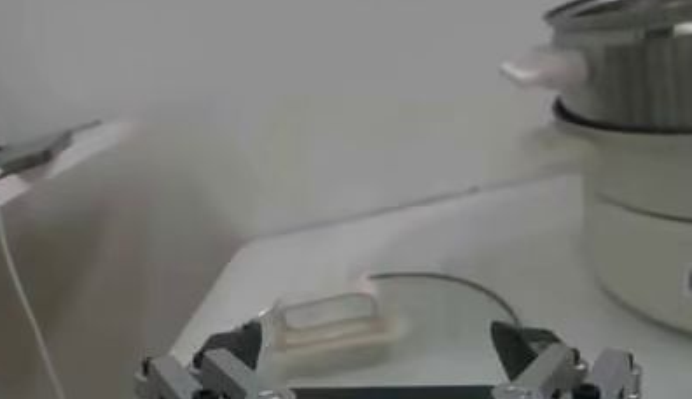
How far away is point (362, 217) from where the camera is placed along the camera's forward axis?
0.78 m

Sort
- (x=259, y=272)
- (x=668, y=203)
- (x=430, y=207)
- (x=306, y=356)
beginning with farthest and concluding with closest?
(x=430, y=207) → (x=259, y=272) → (x=306, y=356) → (x=668, y=203)

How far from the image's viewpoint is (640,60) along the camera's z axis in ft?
1.08

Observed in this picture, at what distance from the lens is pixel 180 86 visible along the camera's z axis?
2.468ft

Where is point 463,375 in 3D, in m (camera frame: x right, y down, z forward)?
(0.084, 0.125, 0.408)

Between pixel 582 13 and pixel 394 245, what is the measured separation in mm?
314

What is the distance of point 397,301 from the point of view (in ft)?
1.75

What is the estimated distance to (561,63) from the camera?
0.38 meters

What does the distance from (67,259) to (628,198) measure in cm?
77.2

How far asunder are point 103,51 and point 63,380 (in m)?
0.54

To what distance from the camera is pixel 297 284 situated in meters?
0.63

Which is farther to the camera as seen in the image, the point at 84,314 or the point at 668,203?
the point at 84,314

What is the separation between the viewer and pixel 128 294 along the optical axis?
0.86m

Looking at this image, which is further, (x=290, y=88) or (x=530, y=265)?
(x=290, y=88)

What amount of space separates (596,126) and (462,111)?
1.156ft

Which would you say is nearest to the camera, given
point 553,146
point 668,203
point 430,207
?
point 668,203

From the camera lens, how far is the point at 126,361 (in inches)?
35.55

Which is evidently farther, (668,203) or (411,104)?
(411,104)

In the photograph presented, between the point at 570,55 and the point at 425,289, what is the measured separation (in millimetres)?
254

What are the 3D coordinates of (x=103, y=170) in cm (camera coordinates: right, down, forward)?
(-33.8, -4.0, 80.2)

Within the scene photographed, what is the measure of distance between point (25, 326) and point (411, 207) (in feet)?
2.12

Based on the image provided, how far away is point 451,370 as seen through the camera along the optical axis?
419 mm

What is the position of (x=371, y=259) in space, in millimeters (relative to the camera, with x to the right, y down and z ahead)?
(28, 67, 640)
